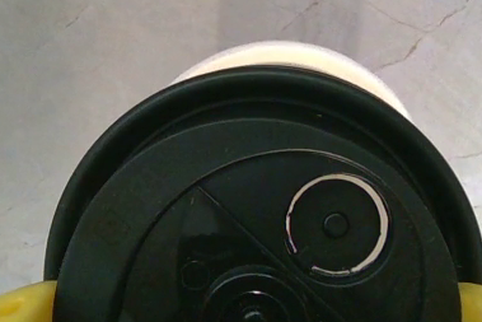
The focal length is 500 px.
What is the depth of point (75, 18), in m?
0.259
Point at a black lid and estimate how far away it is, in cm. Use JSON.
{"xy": [256, 233], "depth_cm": 8.6}
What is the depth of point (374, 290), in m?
0.085
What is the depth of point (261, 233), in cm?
8.6
